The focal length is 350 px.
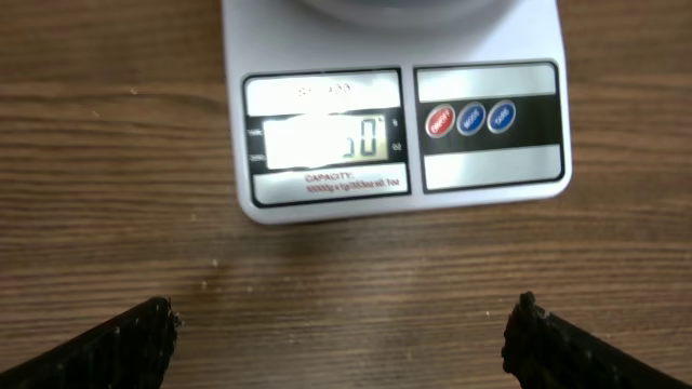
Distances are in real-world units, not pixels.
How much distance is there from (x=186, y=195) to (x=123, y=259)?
38 millimetres

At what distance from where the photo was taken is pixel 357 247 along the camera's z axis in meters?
0.163

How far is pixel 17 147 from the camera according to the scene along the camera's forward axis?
15.4cm

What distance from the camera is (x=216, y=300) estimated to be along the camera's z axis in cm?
15.5

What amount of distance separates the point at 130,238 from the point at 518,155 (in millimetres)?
177

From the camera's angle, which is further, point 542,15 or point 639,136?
point 639,136

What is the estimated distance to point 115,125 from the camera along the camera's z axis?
0.521 ft

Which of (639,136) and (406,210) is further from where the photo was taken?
(639,136)

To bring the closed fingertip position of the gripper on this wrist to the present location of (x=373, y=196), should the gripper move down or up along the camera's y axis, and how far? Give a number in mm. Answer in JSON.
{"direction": "up", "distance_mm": 33}

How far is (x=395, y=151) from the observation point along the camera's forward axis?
6.00 inches

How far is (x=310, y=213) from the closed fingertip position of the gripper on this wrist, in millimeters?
61

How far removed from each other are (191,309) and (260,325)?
3.1 centimetres

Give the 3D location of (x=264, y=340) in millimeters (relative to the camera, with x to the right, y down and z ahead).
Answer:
(-37, 64, 155)

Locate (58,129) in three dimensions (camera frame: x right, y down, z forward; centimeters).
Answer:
(-13.0, -3.0, 15.6)

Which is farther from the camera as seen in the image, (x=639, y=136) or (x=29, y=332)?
(x=639, y=136)

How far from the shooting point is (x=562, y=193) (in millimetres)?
176

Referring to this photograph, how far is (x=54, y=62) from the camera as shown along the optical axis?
160mm

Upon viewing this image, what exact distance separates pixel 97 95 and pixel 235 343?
129 mm

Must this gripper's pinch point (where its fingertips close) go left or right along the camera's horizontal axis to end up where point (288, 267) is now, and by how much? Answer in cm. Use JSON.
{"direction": "left", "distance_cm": 2.6}

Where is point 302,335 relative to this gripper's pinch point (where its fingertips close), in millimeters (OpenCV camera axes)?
(-19, 29, 61)

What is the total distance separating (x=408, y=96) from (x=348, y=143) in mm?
33

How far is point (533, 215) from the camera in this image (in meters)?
0.173

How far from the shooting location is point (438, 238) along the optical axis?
0.550ft

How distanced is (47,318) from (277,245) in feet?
0.330

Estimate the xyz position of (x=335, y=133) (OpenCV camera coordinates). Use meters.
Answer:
(-0.005, -0.026, 0.150)
